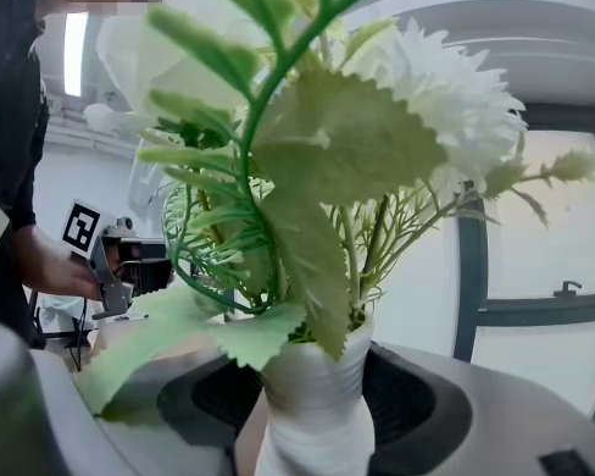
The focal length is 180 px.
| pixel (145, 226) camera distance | 2370 mm |
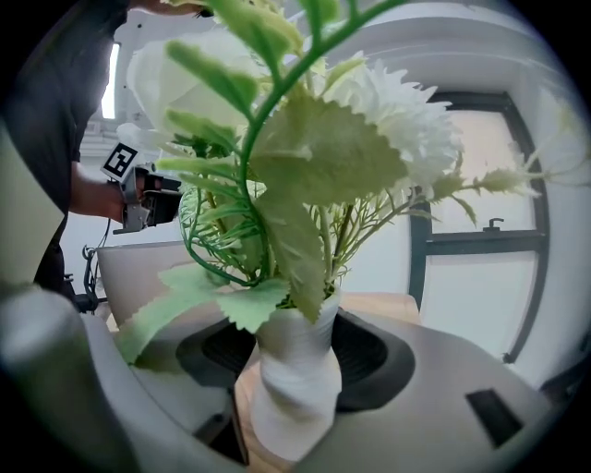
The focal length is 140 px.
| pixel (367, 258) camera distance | 773 mm |
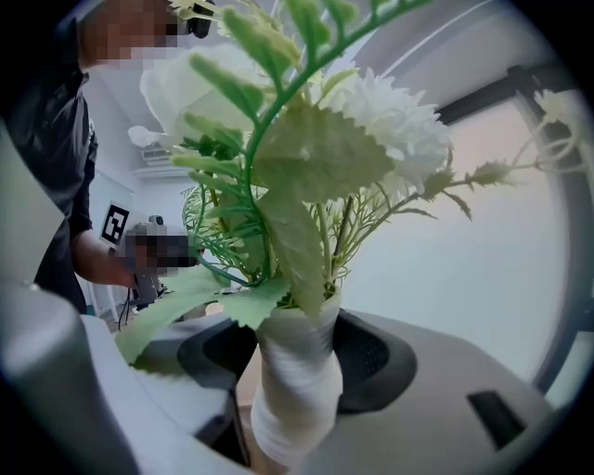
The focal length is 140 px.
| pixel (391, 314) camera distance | 718 mm |
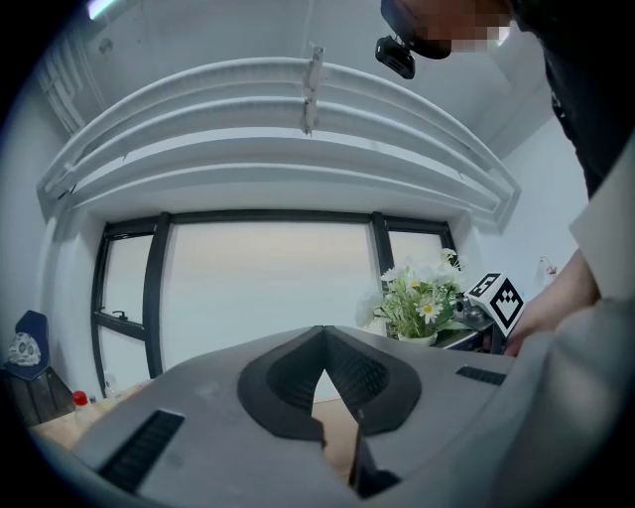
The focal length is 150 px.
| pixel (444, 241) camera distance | 1264 mm |
